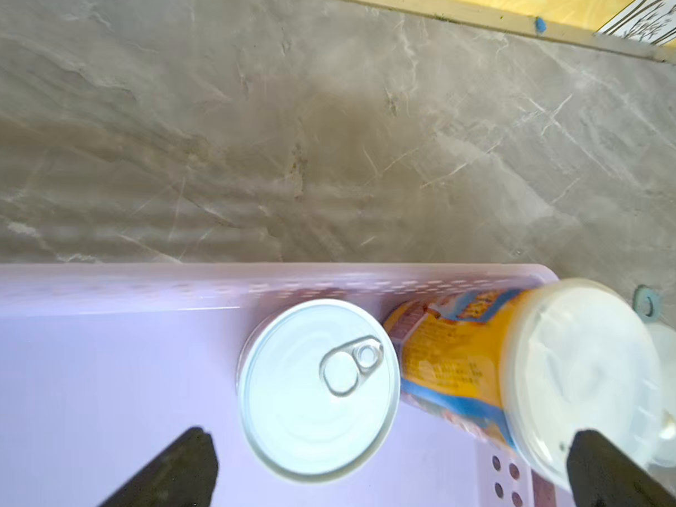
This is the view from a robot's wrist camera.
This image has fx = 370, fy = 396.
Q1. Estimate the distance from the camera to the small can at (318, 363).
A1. I'd say 17.4 centimeters.

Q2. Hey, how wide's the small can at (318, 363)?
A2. It measures about 7.4 centimeters.

